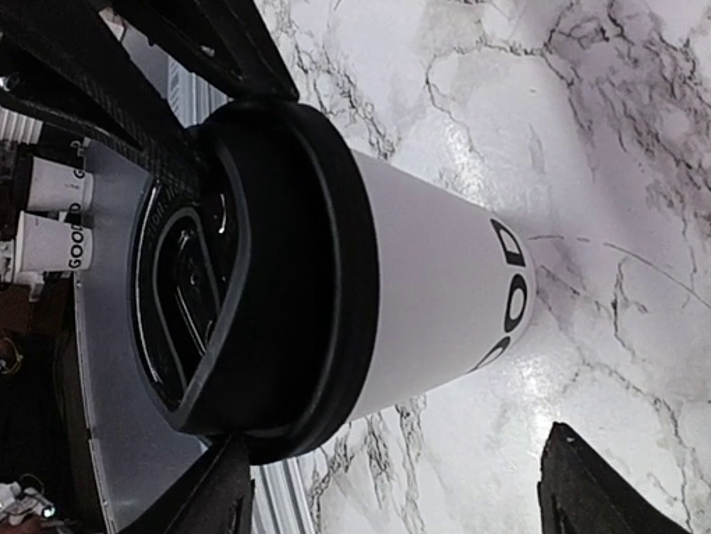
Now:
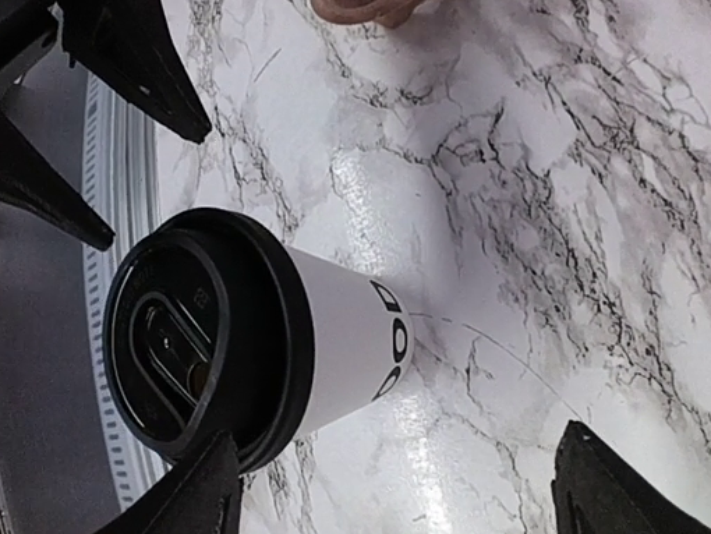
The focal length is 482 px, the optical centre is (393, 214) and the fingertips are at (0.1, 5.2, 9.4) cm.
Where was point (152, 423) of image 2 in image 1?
[163, 377]
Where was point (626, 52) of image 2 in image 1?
out of view
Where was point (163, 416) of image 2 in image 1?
[172, 370]
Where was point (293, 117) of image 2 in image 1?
[379, 35]
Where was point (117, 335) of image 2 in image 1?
[143, 269]
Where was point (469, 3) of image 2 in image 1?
out of view
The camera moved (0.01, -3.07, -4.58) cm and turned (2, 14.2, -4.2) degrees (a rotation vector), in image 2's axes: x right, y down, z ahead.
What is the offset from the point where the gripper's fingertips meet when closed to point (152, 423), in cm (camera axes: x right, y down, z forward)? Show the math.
Match in image 1: (163, 377)
Lens distortion: too large to triangulate
Estimated depth: about 12.6 cm
Right of the camera: about -7.4 cm
Down from the camera: about 6.4 cm
Offset = (right, down, depth) - fingertips = (-7.4, 6.4, 12.6) - (0.1, 5.2, 9.4) = (-7.5, 1.2, 3.2) cm
Between the fingers? no
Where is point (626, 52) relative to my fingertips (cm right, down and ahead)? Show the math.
Match in image 1: out of view, so can't triangulate
Estimated depth: about 20.4 cm
Right of the camera: about 11.2 cm
Down from the camera: about -7.8 cm
Offset = (right, down, depth) - fingertips = (11.2, -7.8, 20.4) - (0.1, 5.2, 9.4) = (11.1, -13.0, 11.0) cm
Between the fingers? no
